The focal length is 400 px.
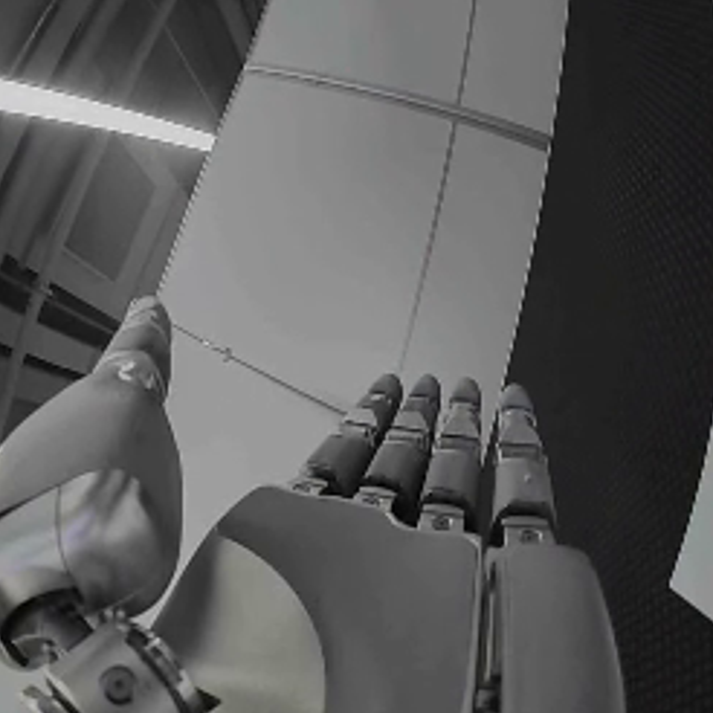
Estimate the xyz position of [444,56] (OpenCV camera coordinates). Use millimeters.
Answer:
(325, -773, 1139)

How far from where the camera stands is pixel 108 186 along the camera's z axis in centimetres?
196.6

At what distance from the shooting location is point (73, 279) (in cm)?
199.8

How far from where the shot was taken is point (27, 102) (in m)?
1.001

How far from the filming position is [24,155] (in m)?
1.391

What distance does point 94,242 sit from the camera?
6.613 feet

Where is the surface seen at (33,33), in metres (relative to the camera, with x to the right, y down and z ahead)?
(-1.678, -1.331, 1.281)

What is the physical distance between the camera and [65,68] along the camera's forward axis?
4.547ft

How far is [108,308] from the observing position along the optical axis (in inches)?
91.39

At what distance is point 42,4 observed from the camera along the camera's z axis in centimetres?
135.7

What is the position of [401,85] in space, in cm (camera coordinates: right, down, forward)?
(16.7, -68.0, 113.2)

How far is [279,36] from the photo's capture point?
1.256m
